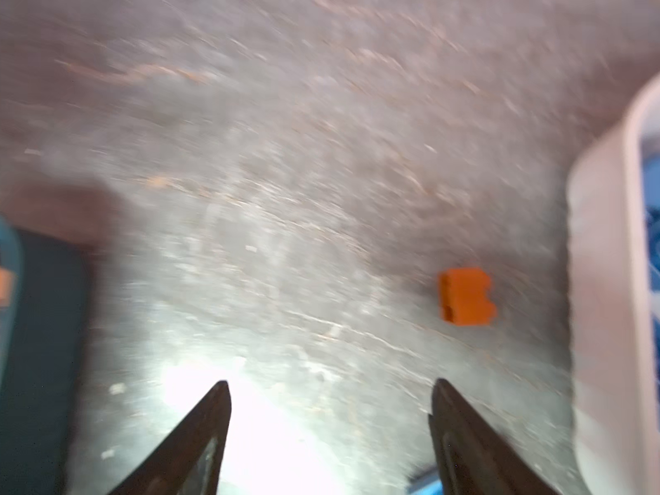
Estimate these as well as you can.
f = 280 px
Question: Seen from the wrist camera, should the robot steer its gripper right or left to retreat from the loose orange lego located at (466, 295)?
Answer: left

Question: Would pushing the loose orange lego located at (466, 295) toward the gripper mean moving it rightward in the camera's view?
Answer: no

